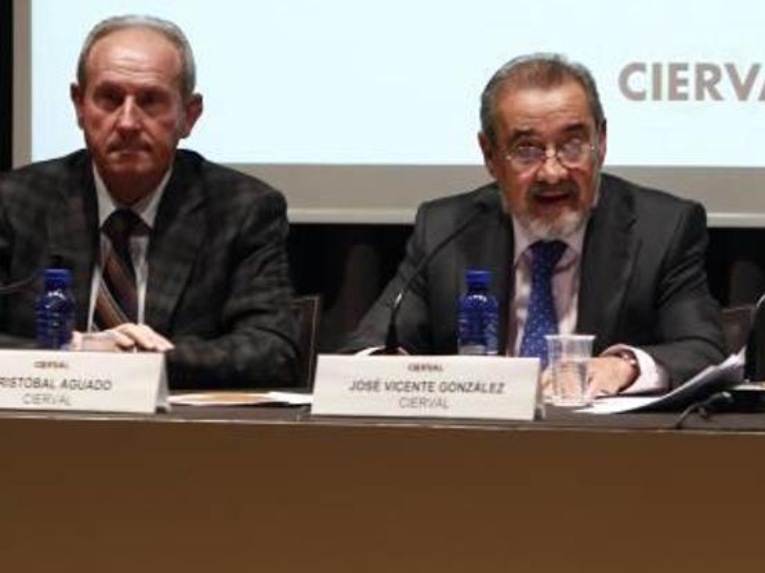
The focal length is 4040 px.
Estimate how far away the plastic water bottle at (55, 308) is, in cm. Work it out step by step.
Edges: (55, 267), (55, 349)
True span ≈ 12.3 cm
Span in the image = 349 - 267 = 82 px
Depth = focal length * true span / span in the image = 4040 * 12.3 / 82 = 606.0 cm
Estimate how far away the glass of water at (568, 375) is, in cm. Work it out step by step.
Edges: (571, 333), (567, 407)
True span ≈ 10.3 cm
Span in the image = sqrt((571 - 567)^2 + (407 - 333)^2) = 74 px
Depth = focal length * true span / span in the image = 4040 * 10.3 / 74 = 562.3 cm
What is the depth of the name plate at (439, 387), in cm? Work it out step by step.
Edges: (314, 385), (541, 390)
True span ≈ 27.0 cm
Span in the image = sqrt((541 - 314)^2 + (390 - 385)^2) = 227 px
Depth = focal length * true span / span in the image = 4040 * 27.0 / 227 = 480.5 cm
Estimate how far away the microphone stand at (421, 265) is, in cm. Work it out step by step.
Edges: (477, 203), (477, 354)
True span ≈ 25.0 cm
Span in the image = 354 - 203 = 151 px
Depth = focal length * true span / span in the image = 4040 * 25.0 / 151 = 668.9 cm
